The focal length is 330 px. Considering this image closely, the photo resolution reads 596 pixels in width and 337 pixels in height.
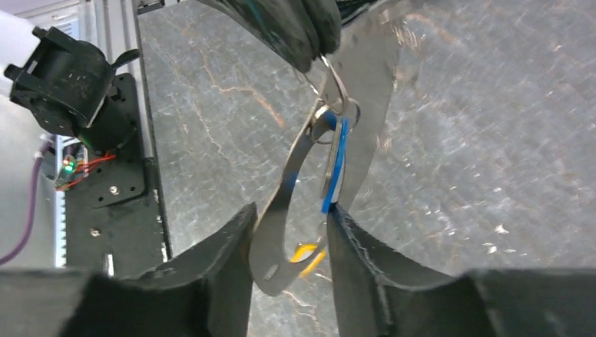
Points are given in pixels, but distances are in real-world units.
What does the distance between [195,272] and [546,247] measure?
0.390 m

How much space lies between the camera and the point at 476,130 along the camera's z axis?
0.402 metres

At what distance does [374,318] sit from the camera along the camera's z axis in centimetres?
6.1

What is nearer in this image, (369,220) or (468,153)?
(369,220)

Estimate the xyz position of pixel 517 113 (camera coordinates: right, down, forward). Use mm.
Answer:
(269, -68, 407)

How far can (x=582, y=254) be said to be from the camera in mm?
334

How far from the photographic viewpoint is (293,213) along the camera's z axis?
1.240ft

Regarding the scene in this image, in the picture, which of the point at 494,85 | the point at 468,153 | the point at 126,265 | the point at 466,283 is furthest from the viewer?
the point at 494,85

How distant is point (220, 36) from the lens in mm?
504

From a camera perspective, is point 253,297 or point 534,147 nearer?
point 253,297

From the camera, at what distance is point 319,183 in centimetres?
39.0

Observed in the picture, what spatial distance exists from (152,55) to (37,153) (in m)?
0.207

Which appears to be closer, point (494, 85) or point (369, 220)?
point (369, 220)

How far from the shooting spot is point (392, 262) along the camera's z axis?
8.2 cm

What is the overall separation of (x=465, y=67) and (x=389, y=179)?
197 millimetres

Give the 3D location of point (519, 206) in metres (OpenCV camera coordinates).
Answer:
(0.241, 0.042, 0.359)

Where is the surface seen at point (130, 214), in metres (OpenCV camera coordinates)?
(-0.198, 0.055, 0.389)

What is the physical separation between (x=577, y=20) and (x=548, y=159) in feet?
0.757

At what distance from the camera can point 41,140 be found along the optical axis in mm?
448

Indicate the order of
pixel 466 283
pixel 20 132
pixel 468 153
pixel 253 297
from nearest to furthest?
1. pixel 466 283
2. pixel 253 297
3. pixel 468 153
4. pixel 20 132

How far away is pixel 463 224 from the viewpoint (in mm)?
356

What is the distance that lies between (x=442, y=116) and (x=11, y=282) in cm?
44.1

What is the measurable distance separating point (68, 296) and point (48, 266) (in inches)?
17.41
